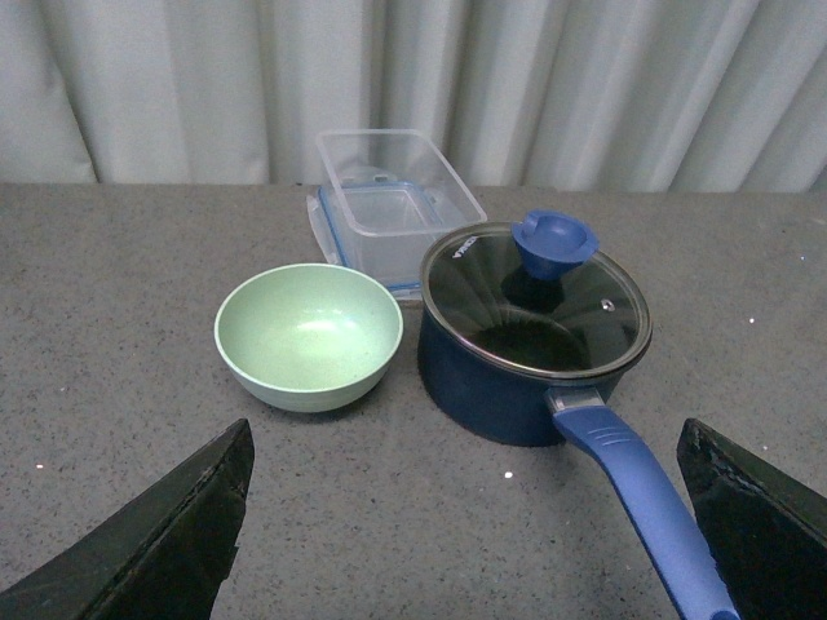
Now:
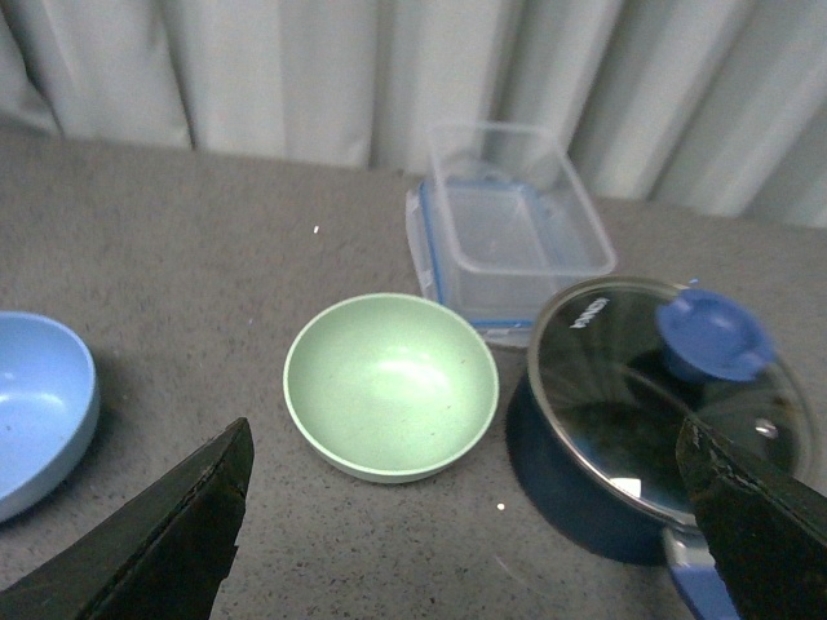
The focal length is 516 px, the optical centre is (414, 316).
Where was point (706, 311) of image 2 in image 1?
[547, 225]
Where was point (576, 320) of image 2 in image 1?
[454, 253]
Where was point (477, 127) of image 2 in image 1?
[360, 133]
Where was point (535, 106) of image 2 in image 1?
[408, 114]
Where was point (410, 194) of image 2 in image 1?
[310, 197]
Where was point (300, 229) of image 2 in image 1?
[213, 236]
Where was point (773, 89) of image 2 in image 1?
[592, 83]
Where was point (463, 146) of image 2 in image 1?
[351, 153]
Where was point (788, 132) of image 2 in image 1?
[612, 115]
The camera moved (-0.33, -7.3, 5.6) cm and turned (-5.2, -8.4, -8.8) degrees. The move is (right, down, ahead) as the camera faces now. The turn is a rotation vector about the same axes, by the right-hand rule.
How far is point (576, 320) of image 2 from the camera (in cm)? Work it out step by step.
Match in image 1: (454, 253)
Lens distortion: small
Without the rotation = (454, 253) rotated by (5.2, 8.4, 8.8) degrees = (546, 216)
Disparity in y = 216 - 320 = -104 px
Pixels from centre = 216 - 316 = -100 px
Depth = (focal length * move down - pixels from centre * move ahead) / disparity = (516 * (-7.3) - (-100) * 5.6) / (-104) = (-3766.8 - (-560)) / (-104) = -3206.8 / (-104) = 30.8 cm
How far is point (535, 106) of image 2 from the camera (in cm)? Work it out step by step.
Match in image 1: (408, 114)
Lens distortion: small
Without the rotation = (408, 114) rotated by (5.2, 8.4, 8.8) degrees = (522, 62)
Disparity in y = 62 - 106 = -44 px
Pixels from centre = 62 - 316 = -254 px
Depth = (focal length * move down - pixels from centre * move ahead) / disparity = (516 * (-7.3) - (-254) * 5.6) / (-44) = (-3766.8 - (-1422.4)) / (-44) = -2344.4 / (-44) = 53.3 cm
